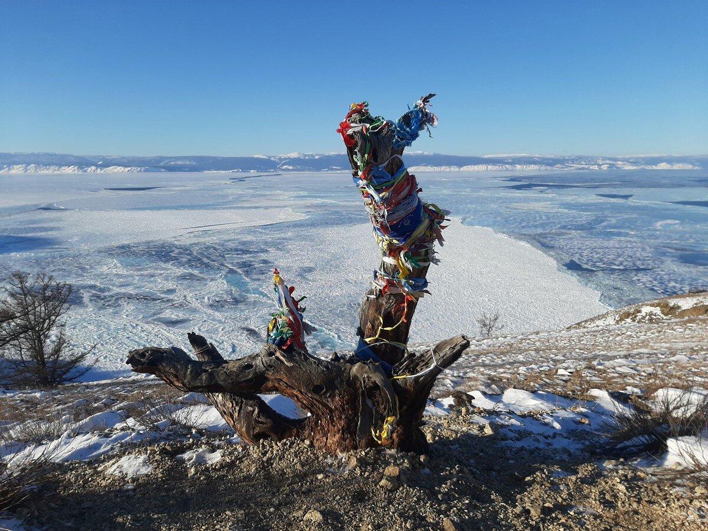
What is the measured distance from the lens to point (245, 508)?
8.11ft

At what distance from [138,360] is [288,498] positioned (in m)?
1.28

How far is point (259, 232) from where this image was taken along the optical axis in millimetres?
31219

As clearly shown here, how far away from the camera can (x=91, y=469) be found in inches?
119

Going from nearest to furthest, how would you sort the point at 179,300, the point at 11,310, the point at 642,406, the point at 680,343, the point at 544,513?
the point at 544,513 < the point at 642,406 < the point at 680,343 < the point at 11,310 < the point at 179,300

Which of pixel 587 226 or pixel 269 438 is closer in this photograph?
pixel 269 438

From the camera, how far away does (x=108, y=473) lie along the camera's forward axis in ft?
9.52

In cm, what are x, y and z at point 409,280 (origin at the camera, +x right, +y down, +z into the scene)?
(33, 9, 283)

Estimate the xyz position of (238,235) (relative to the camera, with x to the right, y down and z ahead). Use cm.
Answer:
(-722, -185, 3005)

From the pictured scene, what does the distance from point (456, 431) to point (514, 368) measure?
4010mm

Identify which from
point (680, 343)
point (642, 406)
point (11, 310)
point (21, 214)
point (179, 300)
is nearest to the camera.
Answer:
point (642, 406)

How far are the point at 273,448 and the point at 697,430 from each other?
2654 mm

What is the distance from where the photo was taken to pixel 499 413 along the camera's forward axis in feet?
13.6

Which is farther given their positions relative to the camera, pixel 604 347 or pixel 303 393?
pixel 604 347

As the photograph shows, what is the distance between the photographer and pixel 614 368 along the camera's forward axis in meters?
6.56

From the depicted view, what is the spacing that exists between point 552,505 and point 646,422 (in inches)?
47.4

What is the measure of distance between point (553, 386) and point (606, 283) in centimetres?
1559

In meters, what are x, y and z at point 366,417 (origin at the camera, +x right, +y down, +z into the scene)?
(0.07, 0.91, 2.89)

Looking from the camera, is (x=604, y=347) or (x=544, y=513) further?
(x=604, y=347)

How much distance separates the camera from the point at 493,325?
15.9 meters

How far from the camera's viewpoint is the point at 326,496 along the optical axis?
8.36ft

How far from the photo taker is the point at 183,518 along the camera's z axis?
7.87ft

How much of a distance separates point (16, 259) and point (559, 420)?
25831 millimetres
